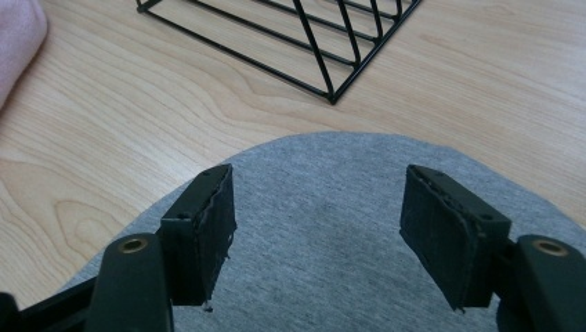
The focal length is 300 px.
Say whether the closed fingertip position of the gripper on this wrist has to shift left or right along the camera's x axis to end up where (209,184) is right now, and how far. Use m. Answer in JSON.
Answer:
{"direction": "left", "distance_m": 0.033}

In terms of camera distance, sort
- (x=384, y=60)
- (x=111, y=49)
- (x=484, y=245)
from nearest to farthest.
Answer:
(x=484, y=245) → (x=384, y=60) → (x=111, y=49)

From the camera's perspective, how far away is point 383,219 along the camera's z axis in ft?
0.463

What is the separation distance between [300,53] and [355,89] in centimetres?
5.0

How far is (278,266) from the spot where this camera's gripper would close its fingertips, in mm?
44

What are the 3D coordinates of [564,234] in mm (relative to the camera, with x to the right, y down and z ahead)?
(120, 30, 131)

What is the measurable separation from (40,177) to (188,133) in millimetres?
85

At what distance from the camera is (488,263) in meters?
0.068

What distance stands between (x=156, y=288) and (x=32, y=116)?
0.680ft

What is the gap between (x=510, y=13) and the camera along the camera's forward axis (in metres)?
0.222

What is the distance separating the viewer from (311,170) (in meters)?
0.155

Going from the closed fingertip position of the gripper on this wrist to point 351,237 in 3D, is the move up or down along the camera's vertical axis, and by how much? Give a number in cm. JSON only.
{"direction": "down", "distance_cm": 2.4}

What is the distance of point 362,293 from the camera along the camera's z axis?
125 millimetres

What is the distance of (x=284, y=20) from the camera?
0.757 feet

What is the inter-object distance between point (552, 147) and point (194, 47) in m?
0.234

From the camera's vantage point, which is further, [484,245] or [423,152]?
[423,152]

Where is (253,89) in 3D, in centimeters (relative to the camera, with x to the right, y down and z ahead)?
(-2.5, -5.0, 19.5)

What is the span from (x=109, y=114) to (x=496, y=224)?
0.209 meters

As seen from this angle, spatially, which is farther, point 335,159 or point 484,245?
point 335,159

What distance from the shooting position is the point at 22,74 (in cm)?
21.6

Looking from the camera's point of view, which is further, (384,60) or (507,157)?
(384,60)

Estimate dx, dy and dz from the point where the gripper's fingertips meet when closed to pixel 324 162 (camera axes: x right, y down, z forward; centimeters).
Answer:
(0.8, -1.0, 4.4)

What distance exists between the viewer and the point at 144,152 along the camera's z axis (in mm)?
173

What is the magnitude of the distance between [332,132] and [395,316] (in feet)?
0.306

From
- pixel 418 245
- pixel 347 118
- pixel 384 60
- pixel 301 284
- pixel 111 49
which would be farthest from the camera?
pixel 111 49

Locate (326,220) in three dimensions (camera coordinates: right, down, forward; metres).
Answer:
(0.017, 0.025, 0.142)

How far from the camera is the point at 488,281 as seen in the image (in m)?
0.069
